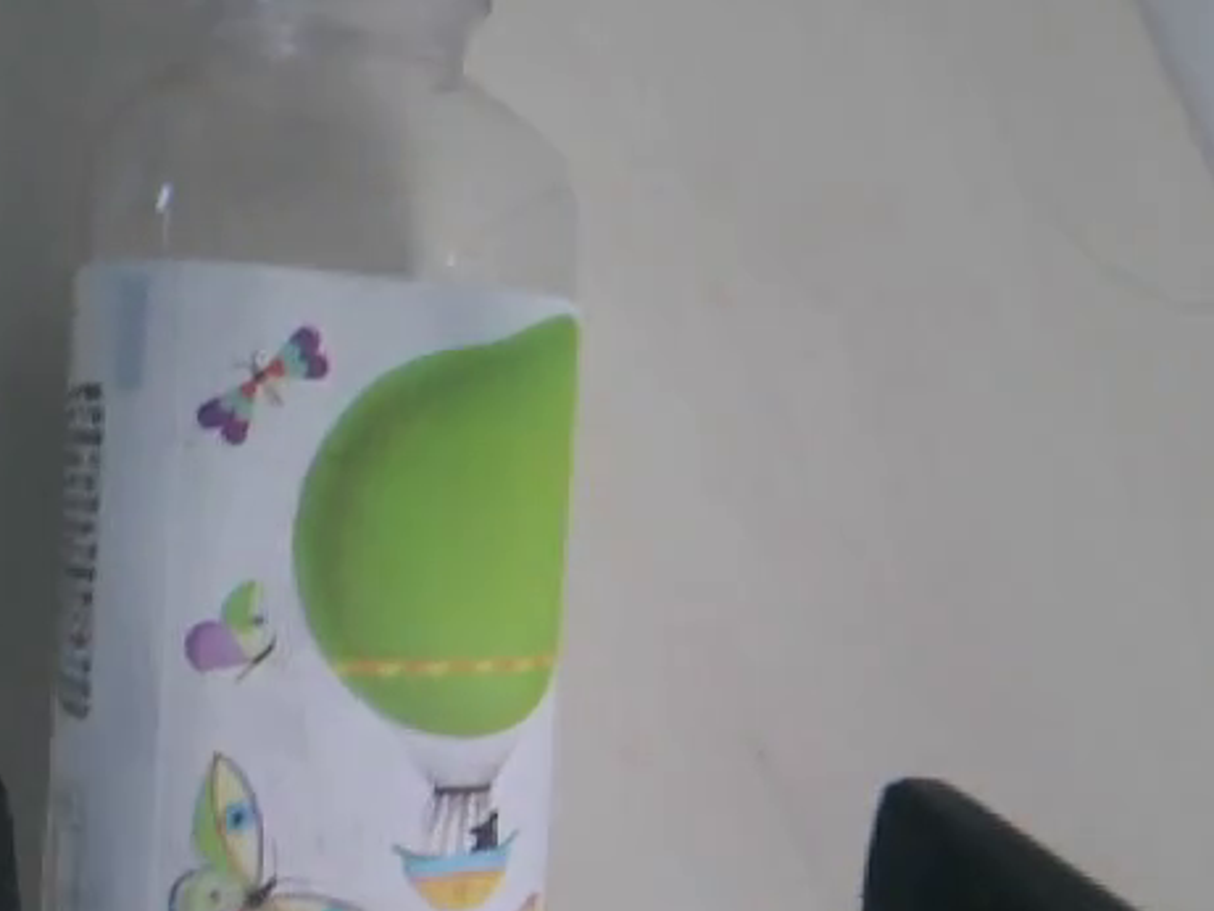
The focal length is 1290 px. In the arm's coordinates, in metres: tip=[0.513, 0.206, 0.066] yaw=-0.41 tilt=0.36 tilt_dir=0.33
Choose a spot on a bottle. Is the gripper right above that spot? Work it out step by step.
Bottle: pixel (327, 764)
Going straight down, the gripper lands at: (365, 767)
Offset right in the image ≈ -0.004 m
Offset up in the image ≈ 0.001 m
Image right, in the arm's axes = (cos(yaw), sin(yaw)) = (cos(-0.41), sin(-0.41)) = (0.917, -0.399)
Image up, in the arm's axes = (-sin(yaw), cos(yaw)) = (0.399, 0.917)
Move = offset right × image right + offset up × image up = -0.004 × (0.917, -0.399) + 0.001 × (0.399, 0.917) = (-0.003, 0.003) m
New position = tip + move = (0.513, 0.206) + (-0.003, 0.003) = (0.510, 0.209) m
Length of the move = √((-0.003)² + 0.003²) = 0.004 m
Lined up (within 0.02 m)? 0.004 < 0.02, so yes
